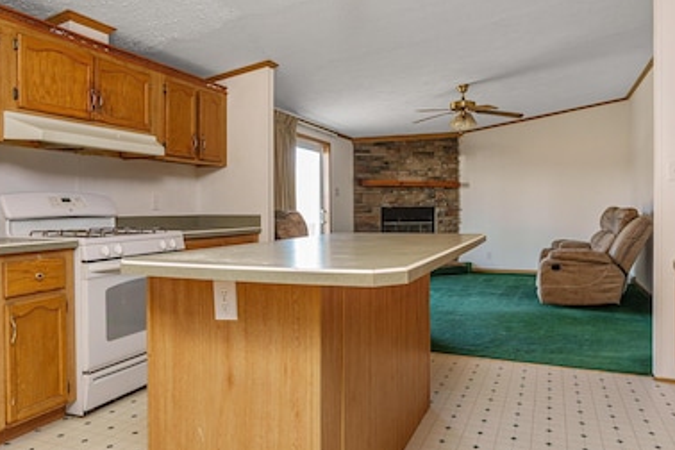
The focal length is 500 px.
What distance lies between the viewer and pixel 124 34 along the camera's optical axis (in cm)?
340

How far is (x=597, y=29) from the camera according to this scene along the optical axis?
4.12 meters

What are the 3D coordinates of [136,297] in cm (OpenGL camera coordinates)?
(-116, -42, -289)

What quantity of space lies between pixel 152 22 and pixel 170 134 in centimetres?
80

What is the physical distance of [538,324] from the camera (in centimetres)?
441

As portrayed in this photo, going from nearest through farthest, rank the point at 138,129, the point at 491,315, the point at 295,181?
the point at 138,129 < the point at 491,315 < the point at 295,181

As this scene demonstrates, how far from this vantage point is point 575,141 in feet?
24.2

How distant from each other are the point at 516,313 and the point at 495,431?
2751 mm

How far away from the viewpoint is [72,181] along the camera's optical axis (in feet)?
11.0

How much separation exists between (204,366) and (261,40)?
9.38 feet

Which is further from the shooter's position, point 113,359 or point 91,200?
point 91,200

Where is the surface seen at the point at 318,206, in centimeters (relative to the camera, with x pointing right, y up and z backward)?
(-28, 28, -751)

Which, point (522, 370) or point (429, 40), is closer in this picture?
point (522, 370)

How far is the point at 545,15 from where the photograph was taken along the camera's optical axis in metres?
3.71

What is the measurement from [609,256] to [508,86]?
7.20 feet

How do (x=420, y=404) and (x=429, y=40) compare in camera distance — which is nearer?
(x=420, y=404)

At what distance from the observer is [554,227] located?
7518 millimetres

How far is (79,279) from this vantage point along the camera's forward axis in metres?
2.60

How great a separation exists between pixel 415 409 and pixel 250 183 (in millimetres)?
2594

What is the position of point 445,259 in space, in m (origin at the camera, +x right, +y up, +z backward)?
(0.35, -0.11, -1.61)

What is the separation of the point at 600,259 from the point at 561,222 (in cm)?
265

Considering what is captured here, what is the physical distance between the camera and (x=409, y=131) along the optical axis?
7.99 m

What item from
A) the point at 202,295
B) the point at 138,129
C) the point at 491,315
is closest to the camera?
the point at 202,295
